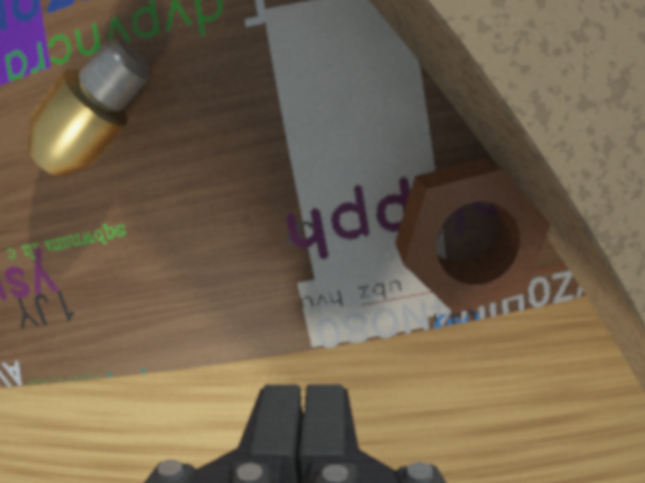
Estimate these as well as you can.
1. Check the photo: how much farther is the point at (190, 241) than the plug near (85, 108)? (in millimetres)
Approx. 30 mm.
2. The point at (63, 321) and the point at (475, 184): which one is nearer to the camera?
The point at (475, 184).
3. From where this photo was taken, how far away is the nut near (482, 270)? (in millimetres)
Approx. 129 mm.
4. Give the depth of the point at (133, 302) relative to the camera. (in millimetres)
Approx. 143 mm.
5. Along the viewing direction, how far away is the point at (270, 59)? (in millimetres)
Approx. 123 mm.
